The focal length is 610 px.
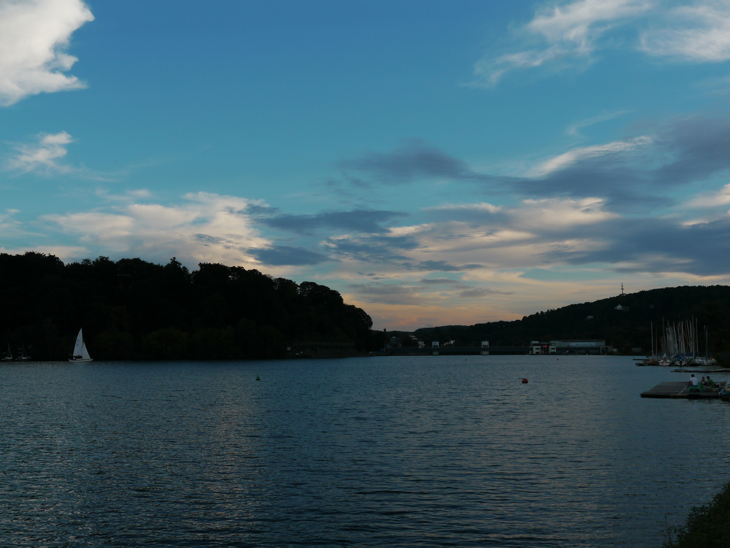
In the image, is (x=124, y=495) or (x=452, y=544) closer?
(x=452, y=544)

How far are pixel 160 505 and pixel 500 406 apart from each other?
167 ft

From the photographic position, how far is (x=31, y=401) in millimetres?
74500

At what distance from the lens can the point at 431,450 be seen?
3941 centimetres

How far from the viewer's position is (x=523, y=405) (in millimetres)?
71125

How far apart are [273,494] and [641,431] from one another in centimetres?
3147

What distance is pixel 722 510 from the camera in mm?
18906

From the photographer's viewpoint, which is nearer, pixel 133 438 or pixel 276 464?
pixel 276 464

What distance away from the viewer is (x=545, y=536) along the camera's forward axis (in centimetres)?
2177

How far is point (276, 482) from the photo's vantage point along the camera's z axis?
3072 cm

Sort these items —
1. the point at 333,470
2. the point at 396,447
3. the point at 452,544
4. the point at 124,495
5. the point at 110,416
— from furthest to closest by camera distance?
the point at 110,416 → the point at 396,447 → the point at 333,470 → the point at 124,495 → the point at 452,544

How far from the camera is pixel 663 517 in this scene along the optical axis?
23.8m

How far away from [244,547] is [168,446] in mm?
22546

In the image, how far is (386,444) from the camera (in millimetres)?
42000

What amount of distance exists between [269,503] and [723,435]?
3436cm

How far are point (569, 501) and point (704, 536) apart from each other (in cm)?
1056

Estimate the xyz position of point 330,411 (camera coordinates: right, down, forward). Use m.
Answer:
(-3.61, 14.52, 64.75)

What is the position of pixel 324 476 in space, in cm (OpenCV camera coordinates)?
(-212, 1054, 3194)

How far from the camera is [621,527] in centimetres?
2275

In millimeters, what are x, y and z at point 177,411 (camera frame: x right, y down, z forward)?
(-19384, 14243, 63531)

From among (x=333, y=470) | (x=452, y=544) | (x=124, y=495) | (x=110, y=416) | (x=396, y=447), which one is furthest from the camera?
(x=110, y=416)

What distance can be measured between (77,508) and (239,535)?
8481mm

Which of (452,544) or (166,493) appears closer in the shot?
(452,544)
